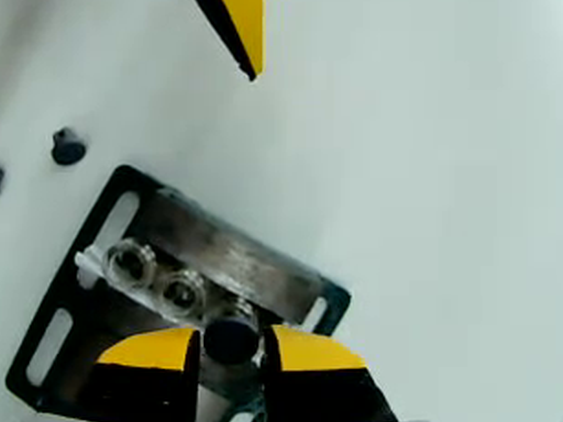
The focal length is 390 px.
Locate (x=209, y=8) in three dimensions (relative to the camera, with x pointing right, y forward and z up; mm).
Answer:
(-22, 113, 66)

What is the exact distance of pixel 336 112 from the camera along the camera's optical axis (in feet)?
0.684

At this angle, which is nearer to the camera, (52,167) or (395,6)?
(52,167)

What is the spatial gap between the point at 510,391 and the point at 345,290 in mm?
173

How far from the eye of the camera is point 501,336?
228 millimetres

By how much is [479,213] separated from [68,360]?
251mm

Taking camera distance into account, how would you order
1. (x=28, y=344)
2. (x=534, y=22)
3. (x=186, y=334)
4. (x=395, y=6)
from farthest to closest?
(x=534, y=22) > (x=395, y=6) > (x=28, y=344) > (x=186, y=334)

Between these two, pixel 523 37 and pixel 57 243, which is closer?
pixel 57 243

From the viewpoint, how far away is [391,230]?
0.213 m

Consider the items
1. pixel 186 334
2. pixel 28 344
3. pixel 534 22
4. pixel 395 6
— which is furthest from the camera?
pixel 534 22

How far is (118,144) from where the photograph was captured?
0.189 metres

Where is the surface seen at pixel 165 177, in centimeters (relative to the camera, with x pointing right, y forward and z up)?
(-5.9, 19.3, 1.7)

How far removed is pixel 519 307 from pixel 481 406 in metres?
0.074

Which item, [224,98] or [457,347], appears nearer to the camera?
[224,98]

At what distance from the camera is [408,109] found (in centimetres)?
21.6

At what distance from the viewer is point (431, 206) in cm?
21.8

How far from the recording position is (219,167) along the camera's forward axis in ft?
0.649

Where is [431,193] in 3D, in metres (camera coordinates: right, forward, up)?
(0.089, 0.218, 0.007)

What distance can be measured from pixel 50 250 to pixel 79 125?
71 millimetres

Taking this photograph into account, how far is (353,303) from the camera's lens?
0.688 ft

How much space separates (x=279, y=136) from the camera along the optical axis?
0.203 meters

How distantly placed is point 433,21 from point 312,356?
0.734ft

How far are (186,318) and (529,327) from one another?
0.238 m
